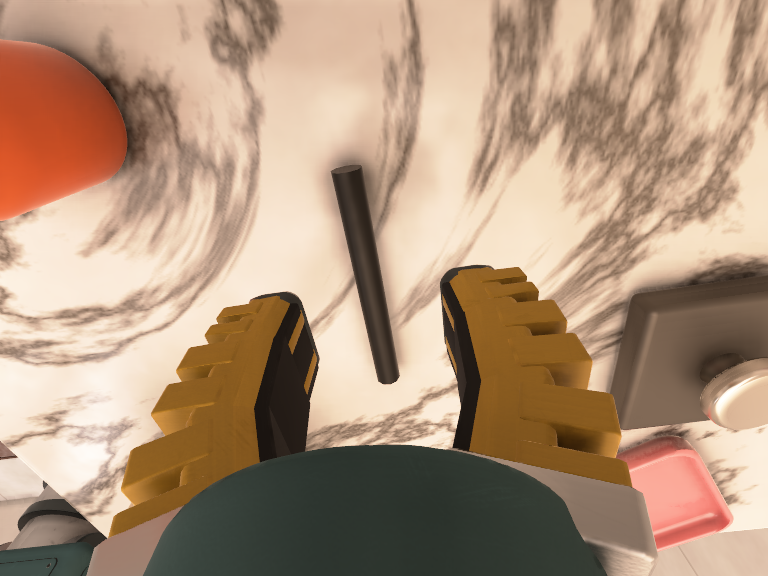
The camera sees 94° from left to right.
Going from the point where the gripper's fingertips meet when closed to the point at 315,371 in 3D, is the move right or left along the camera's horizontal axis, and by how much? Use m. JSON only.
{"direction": "left", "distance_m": 0.021}

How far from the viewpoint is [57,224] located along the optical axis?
0.642 ft

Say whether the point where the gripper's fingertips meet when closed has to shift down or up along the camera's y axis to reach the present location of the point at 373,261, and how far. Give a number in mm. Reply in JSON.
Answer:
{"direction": "up", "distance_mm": 30}

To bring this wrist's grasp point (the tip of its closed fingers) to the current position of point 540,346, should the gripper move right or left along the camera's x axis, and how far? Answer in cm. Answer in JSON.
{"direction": "right", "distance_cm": 3.6}

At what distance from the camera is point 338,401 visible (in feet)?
0.886

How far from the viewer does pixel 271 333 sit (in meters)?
0.101

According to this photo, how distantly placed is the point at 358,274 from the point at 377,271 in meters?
0.011

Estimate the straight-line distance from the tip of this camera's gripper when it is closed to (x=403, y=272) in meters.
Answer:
0.102

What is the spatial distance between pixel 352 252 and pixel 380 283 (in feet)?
0.083

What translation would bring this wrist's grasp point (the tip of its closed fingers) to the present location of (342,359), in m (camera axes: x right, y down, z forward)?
(-0.026, 0.034, 0.132)

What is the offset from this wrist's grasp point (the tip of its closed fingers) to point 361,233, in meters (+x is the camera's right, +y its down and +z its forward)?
(-0.009, -0.044, 0.068)

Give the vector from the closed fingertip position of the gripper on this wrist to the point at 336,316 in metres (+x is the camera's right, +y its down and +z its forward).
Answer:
(-0.028, 0.002, 0.113)

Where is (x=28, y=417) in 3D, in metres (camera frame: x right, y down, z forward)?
(-0.269, 0.098, 0.272)

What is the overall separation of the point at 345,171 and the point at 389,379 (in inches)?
5.34

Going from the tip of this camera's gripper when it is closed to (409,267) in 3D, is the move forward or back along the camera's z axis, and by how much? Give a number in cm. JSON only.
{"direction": "forward", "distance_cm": 9.6}

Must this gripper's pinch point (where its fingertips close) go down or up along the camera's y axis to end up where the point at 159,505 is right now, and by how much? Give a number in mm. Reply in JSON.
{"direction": "down", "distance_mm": 20}

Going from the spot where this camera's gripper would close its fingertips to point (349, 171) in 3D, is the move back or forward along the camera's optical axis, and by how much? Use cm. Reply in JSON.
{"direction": "forward", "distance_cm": 5.3}

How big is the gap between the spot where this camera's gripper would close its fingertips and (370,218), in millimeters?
87

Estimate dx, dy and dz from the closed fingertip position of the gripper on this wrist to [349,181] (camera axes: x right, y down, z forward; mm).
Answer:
(-14, -67, 54)

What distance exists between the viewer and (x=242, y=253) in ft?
0.678
